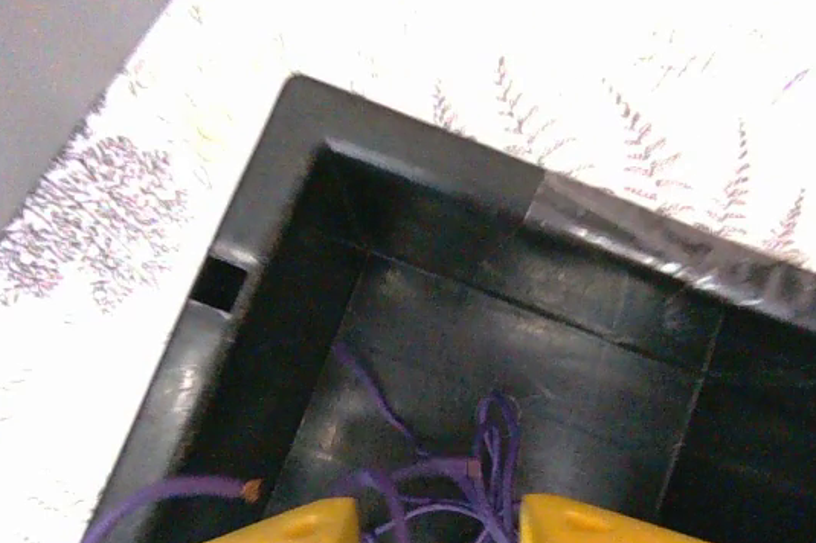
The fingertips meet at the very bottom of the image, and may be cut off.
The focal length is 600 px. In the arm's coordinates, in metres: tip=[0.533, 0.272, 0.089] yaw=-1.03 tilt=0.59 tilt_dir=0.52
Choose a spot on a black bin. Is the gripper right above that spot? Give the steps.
Black bin: pixel (714, 392)
Spot straight below the gripper: (433, 470)
Error right in the picture ≈ 0.071 m
Error up in the picture ≈ 0.019 m
Picture right, in the arm's axes = (cos(yaw), sin(yaw)) = (cos(-1.03), sin(-1.03)) = (0.515, -0.857)
Picture up, in the arm's axes = (-sin(yaw), cos(yaw)) = (0.857, 0.515)
Move = error right · picture right + error up · picture up = 0.071 · (0.515, -0.857) + 0.019 · (0.857, 0.515) = (0.053, -0.051) m
New position = tip + move = (0.533, 0.272) + (0.053, -0.051) = (0.586, 0.221) m
Length of the move = √(0.053² + (-0.051)²) = 0.074 m
Lined up (within 0.02 m)? 0.074 ≥ 0.02, so no
